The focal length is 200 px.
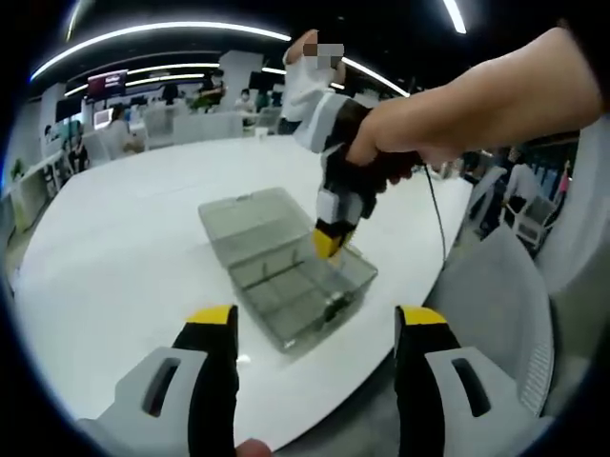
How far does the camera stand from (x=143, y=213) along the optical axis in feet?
1.135

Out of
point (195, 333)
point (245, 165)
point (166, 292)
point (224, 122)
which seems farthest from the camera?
point (224, 122)

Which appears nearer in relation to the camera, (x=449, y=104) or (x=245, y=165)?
(x=449, y=104)

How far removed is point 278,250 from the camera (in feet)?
0.915

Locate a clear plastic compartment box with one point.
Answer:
(286,286)

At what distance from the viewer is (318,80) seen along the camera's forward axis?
0.602ft

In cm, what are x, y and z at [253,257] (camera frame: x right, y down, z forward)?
(-7.8, 4.7, 25.4)

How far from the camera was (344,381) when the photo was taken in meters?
0.168

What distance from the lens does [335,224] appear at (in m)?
0.211

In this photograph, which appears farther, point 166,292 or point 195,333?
point 166,292

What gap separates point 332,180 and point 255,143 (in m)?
0.973

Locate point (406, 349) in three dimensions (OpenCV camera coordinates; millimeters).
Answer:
(43, 59, 72)

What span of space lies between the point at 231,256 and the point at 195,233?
139 mm

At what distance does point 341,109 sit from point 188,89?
5.246m

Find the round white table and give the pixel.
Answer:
[125,238]

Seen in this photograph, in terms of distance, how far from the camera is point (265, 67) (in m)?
3.633

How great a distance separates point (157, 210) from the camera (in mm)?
367

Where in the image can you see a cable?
(438, 217)

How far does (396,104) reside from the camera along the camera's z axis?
13.7 centimetres

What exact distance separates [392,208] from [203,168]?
2.054 ft
